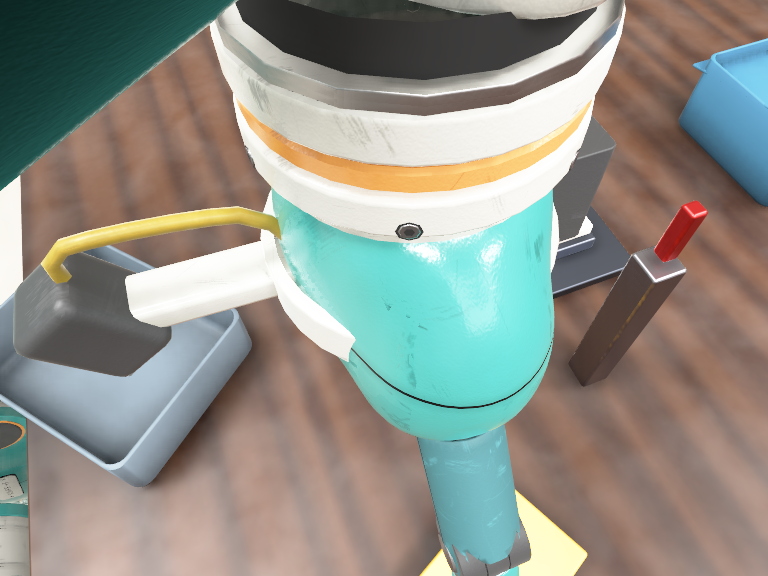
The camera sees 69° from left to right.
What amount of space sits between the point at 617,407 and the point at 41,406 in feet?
1.273

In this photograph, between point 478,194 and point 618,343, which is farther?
point 618,343

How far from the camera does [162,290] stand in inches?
4.57

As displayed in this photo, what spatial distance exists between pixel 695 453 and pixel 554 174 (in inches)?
13.48

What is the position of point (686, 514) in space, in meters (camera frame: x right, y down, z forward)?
(0.181, 0.136, 0.333)

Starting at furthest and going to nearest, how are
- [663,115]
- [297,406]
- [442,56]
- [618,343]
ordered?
1. [663,115]
2. [297,406]
3. [618,343]
4. [442,56]

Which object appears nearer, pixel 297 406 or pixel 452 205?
pixel 452 205

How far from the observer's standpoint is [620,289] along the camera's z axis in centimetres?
29.9

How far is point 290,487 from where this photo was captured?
34.7cm

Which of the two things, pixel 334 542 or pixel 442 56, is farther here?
pixel 334 542

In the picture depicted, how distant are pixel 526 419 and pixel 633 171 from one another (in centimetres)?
25.6

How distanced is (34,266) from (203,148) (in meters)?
0.174

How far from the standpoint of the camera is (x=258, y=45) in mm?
73

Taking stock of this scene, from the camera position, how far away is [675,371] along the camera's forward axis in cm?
38.3

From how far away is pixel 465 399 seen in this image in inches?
4.00

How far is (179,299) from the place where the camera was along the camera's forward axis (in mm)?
115

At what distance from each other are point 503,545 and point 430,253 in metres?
0.094

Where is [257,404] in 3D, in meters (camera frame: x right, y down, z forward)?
(-0.086, 0.079, 0.378)

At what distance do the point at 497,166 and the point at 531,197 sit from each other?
0.012m

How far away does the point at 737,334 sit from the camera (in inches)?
15.66

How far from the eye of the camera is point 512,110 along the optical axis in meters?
0.066

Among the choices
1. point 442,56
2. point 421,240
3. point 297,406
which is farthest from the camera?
point 297,406

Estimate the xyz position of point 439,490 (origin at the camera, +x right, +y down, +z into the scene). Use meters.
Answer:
(0.014, 0.051, 0.139)
